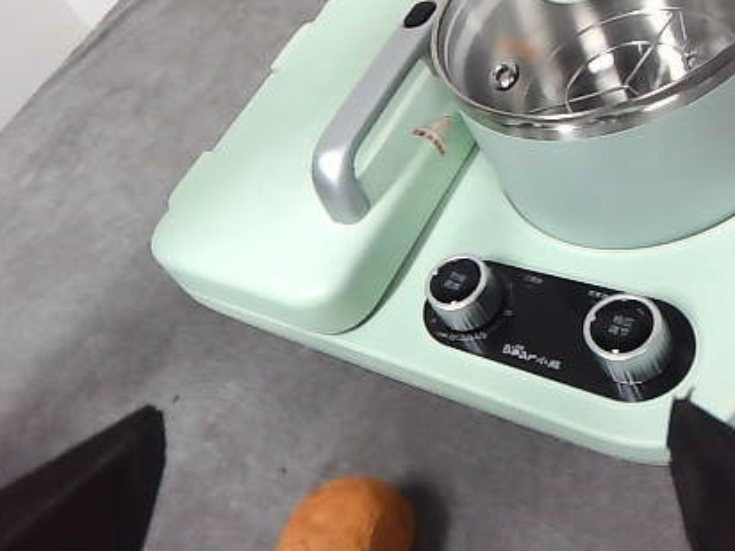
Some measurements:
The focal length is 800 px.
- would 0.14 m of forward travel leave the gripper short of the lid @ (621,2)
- yes
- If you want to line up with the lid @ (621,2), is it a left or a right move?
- The side of the gripper that the lid @ (621,2) is on is the right.
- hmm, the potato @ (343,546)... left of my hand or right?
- Measured against the claw, the potato @ (343,546) lies left.
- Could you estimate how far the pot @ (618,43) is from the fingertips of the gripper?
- The distance separating the pot @ (618,43) from the fingertips is 27.5 cm.
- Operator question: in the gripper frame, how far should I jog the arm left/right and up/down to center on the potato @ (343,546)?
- The sideways and vertical offset from the gripper's axis to the potato @ (343,546) is 3.3 cm left and 18.8 cm down.
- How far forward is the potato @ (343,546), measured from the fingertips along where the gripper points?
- Along where the gripper points, the separation between its tips and the potato @ (343,546) is 18.2 cm.
